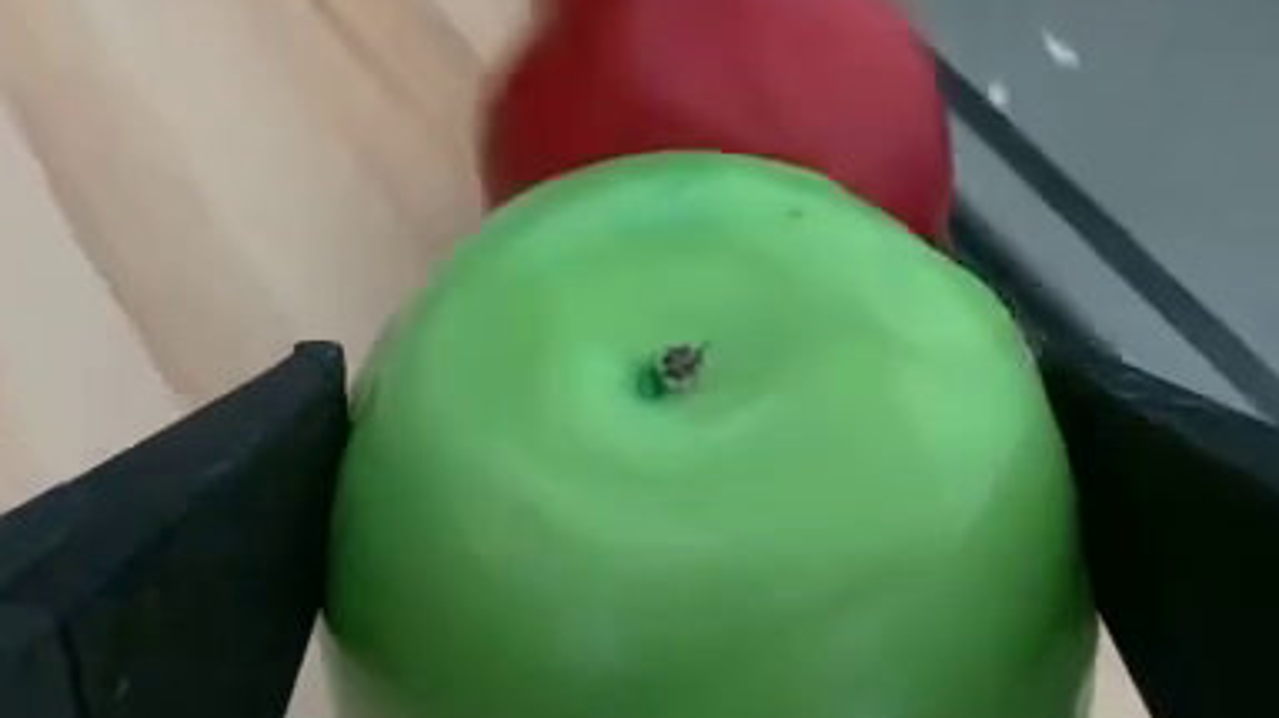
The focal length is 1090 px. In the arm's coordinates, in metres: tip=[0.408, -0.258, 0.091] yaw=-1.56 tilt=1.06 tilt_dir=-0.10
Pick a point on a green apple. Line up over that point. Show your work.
Green apple: pixel (706, 479)
Where the gripper would land: (714, 387)
Error right in the picture ≈ -0.008 m
Error up in the picture ≈ -0.020 m
Picture right, in the arm's axes = (cos(yaw), sin(yaw)) = (cos(-1.56), sin(-1.56)) = (0.011, -1.000)
Picture up, in the arm's axes = (-sin(yaw), cos(yaw)) = (1.000, 0.011)
Move = error right · picture right + error up · picture up = -0.008 · (0.011, -1.000) + (-0.020) · (1.000, 0.011) = (-0.020, 0.008) m
New position = tip + move = (0.408, -0.258) + (-0.020, 0.008) = (0.388, -0.250) m
Length of the move = √((-0.020)² + 0.008²) = 0.022 m
Lined up to begin with (within 0.02 m)? 0.022 ≥ 0.02, so no
